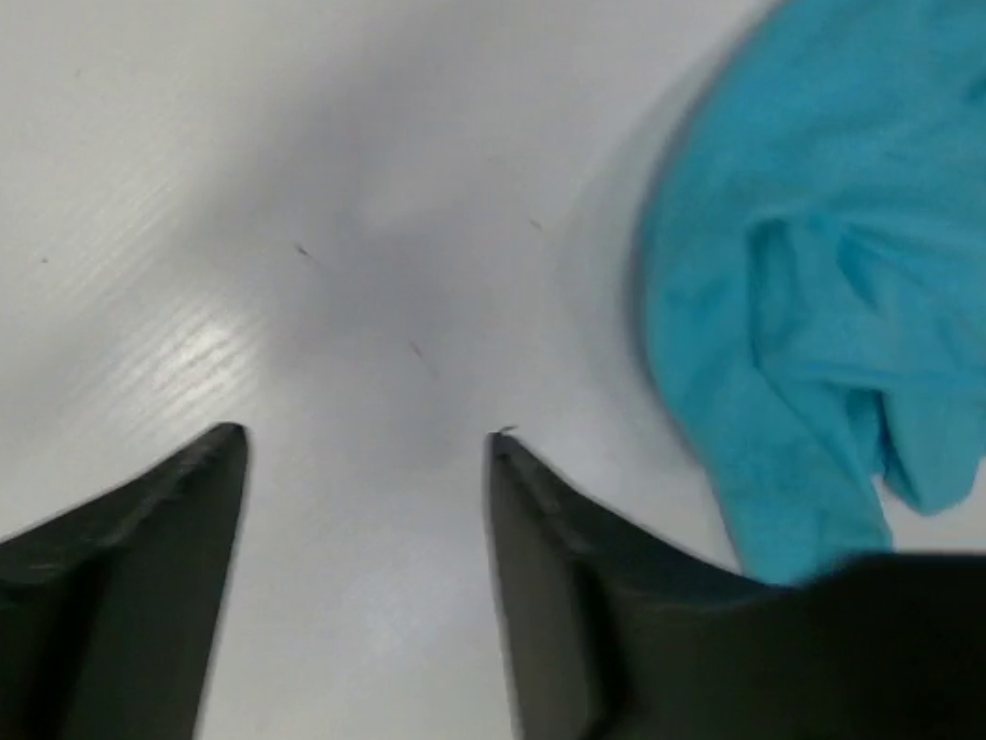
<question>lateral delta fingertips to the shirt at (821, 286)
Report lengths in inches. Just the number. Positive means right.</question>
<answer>6.8</answer>
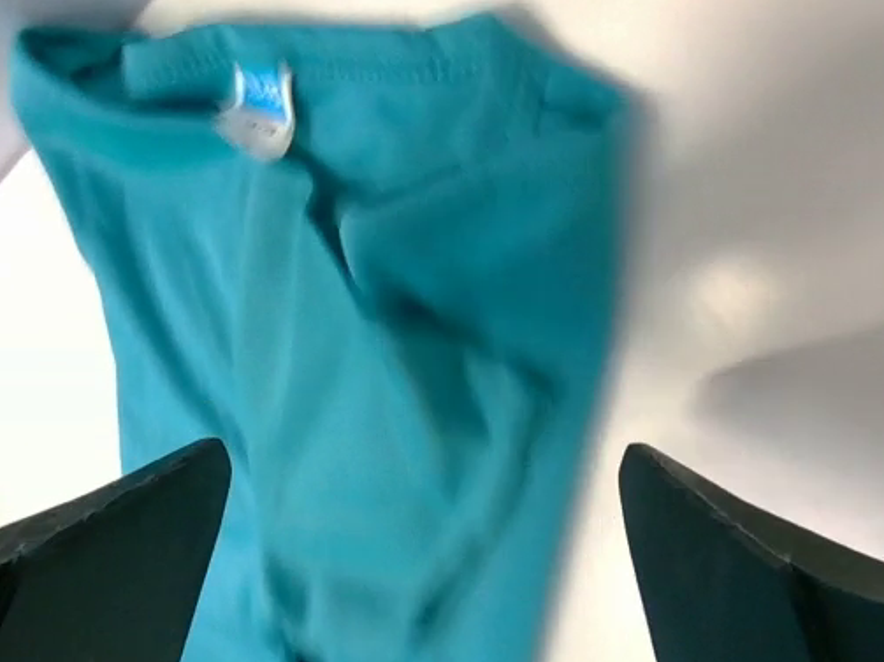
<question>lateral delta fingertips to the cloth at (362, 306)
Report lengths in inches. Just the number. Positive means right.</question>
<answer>-0.7</answer>
